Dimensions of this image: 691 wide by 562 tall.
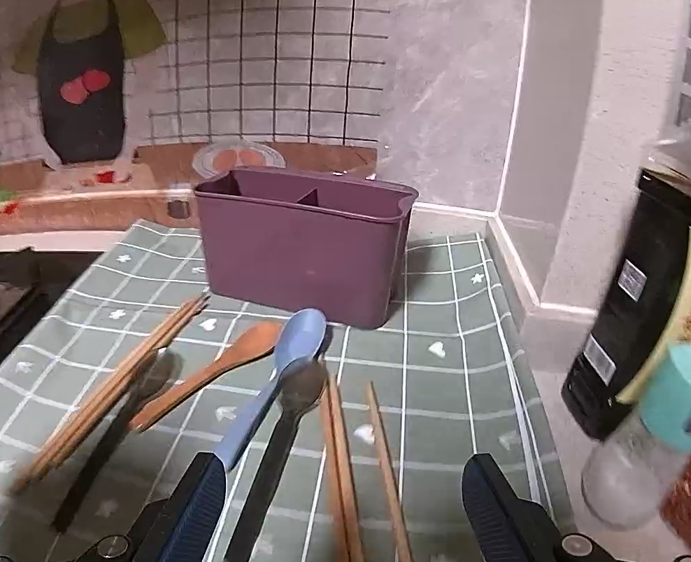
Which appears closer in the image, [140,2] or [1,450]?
[1,450]

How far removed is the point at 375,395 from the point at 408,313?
11.4 centimetres

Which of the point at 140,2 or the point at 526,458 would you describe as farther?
the point at 140,2

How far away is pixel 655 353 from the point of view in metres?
0.224

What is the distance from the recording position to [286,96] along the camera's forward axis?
458 mm

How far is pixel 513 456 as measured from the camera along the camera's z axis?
25.2 centimetres

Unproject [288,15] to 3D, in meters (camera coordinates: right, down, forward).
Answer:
(-0.061, -0.298, 0.410)

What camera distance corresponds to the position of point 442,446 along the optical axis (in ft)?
0.869

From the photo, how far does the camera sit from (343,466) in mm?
245

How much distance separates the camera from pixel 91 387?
0.293 meters

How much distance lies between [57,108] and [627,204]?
0.673 m

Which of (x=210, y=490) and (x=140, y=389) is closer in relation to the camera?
(x=210, y=490)

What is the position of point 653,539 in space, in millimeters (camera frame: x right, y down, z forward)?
(207, 160, 191)

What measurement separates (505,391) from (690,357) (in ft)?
0.486

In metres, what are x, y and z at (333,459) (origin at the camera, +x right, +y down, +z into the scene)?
(-0.007, 0.110, 0.250)

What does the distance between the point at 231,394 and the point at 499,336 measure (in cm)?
22.1

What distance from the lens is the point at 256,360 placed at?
332 millimetres

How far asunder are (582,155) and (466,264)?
201 mm

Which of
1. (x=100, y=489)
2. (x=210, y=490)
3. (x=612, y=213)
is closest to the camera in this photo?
(x=210, y=490)

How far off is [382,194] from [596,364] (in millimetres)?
232

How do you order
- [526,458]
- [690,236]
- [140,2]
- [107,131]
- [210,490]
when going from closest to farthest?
[210,490] < [690,236] < [526,458] < [140,2] < [107,131]

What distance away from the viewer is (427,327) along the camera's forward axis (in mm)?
378

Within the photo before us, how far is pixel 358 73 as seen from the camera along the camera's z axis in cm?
43.8
